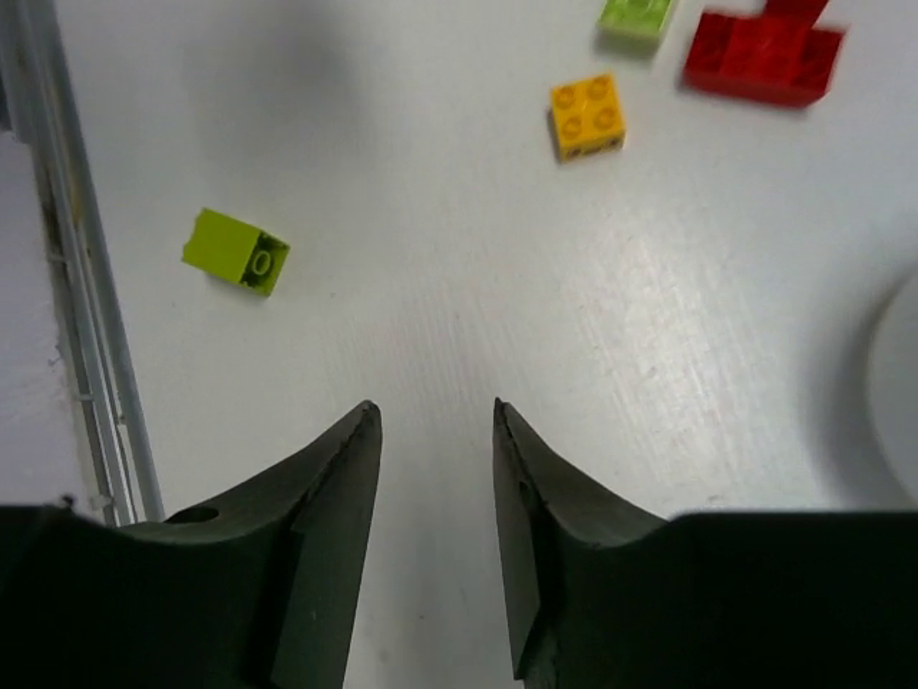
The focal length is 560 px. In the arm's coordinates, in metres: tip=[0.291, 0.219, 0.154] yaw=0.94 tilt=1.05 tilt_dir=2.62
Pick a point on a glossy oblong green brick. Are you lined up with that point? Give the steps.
Glossy oblong green brick: pixel (227, 247)
Where the gripper would land, going straight down: (499, 428)
Error right in the image ≈ -0.140 m
Error up in the image ≈ 0.092 m
Image right, in the arm's axes = (cos(yaw), sin(yaw)) = (cos(0.94), sin(0.94)) = (0.590, 0.808)
Image up, in the arm's axes = (-sin(yaw), cos(yaw)) = (-0.808, 0.590)
Move = error right · image right + error up · image up = -0.140 · (0.590, 0.808) + 0.092 · (-0.808, 0.590) = (-0.157, -0.059) m
Goal = tip + move = (0.291, 0.219) + (-0.157, -0.059) = (0.134, 0.160) m
Length of the move = √((-0.157)² + (-0.059)²) = 0.168 m
Lined up (within 0.02 m)? 0.168 ≥ 0.02, so no
